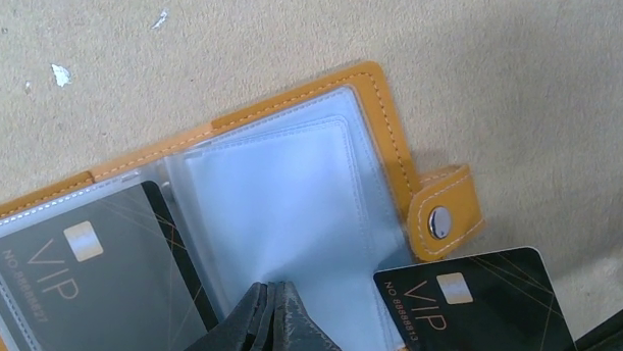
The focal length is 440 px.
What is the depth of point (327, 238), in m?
0.15
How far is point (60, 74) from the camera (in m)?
0.14
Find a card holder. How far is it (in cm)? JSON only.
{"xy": [293, 194], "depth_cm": 14.7}
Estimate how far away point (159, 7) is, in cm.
13.9
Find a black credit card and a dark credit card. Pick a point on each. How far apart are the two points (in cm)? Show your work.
Black credit card: pixel (95, 267), depth: about 14.8 cm
Dark credit card: pixel (473, 305), depth: about 13.5 cm
Difference across the image: about 12.3 cm
Depth difference = 14.8 - 13.5 = 1.3 cm
Distance = sqrt(difference across the image^2 + depth difference^2) = sqrt(12.3^2 + 1.3^2) = 12.4 cm
